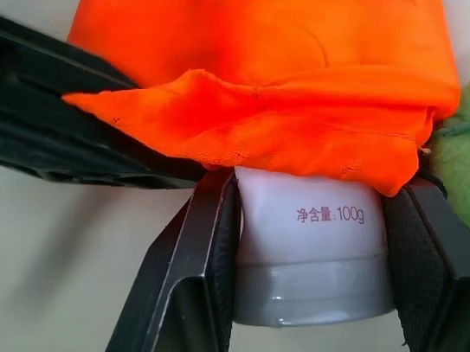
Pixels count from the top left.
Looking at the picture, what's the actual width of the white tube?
3.3 cm
